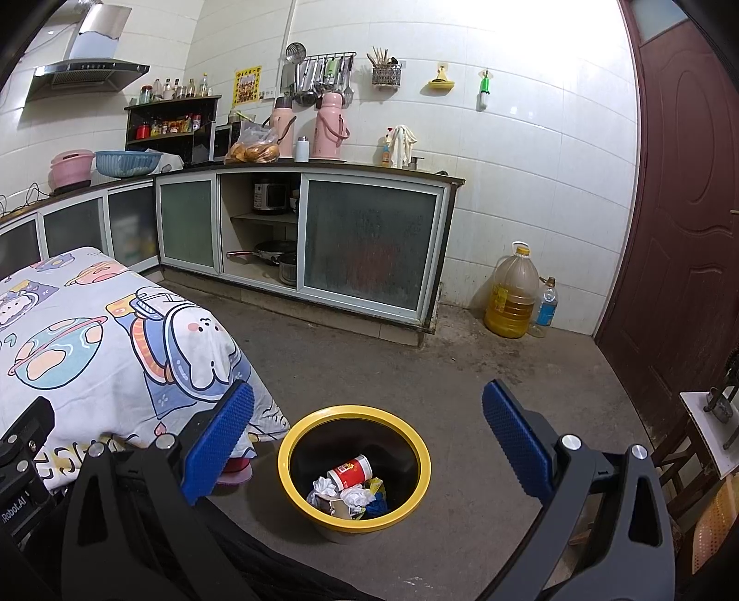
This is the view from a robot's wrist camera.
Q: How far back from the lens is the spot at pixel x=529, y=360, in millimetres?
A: around 1229 mm
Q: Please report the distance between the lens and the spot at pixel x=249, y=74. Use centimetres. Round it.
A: around 144 cm
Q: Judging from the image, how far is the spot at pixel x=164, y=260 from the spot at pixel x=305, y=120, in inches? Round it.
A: around 52 in
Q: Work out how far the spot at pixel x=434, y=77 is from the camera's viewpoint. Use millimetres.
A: around 1220 mm
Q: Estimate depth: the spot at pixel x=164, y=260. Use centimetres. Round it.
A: around 155 cm
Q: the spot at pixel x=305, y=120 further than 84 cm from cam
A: yes
